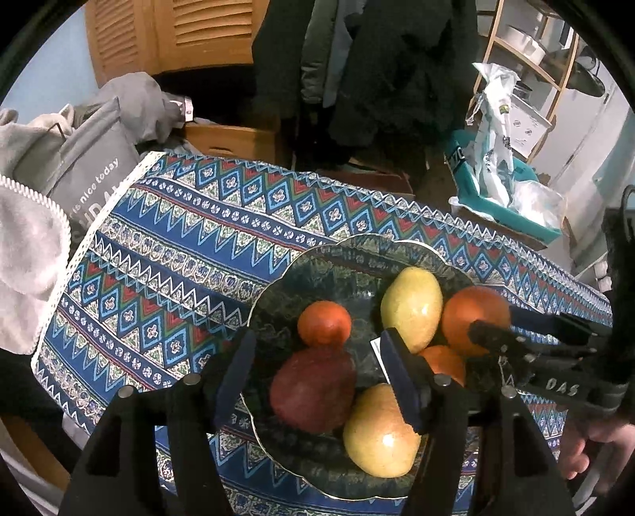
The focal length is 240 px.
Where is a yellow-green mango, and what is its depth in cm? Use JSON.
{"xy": [413, 304], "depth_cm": 19.9}
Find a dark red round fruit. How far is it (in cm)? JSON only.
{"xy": [314, 391], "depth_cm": 15.1}
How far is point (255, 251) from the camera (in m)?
0.268
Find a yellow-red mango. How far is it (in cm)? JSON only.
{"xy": [377, 435], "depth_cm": 13.7}
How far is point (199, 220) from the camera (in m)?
0.270
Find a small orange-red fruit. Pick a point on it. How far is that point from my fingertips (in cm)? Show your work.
Where the fingertips would meet: pixel (315, 331), depth ≈ 13.1 cm
Small orange-red fruit: pixel (324, 322), depth ≈ 19.9 cm
Ahead = object depth − fingertip depth = 19.9 − 13.1 = 6.8 cm
Right of the fingertips ≈ 0.8 cm
Down from the fingertips ≈ 1.1 cm
Distance = √(ahead² + right² + down²) = √(6.8² + 0.8² + 1.1²) = 6.9 cm
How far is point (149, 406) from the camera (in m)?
0.061
